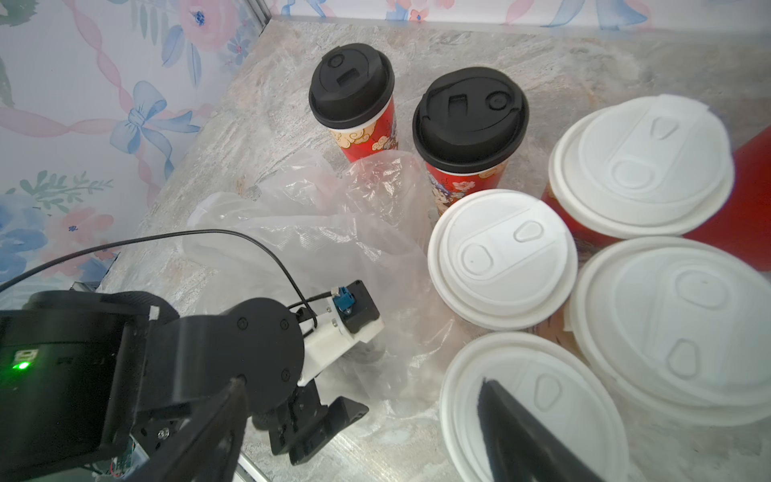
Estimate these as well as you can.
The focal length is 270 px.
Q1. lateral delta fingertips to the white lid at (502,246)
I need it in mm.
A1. right: 83 millimeters

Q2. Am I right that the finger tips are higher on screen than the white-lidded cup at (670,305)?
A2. no

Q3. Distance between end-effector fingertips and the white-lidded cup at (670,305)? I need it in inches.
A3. 6.3 inches

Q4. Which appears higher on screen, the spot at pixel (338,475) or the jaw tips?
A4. the jaw tips

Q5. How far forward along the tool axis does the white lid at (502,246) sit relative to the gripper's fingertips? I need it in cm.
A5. 8.9 centimeters

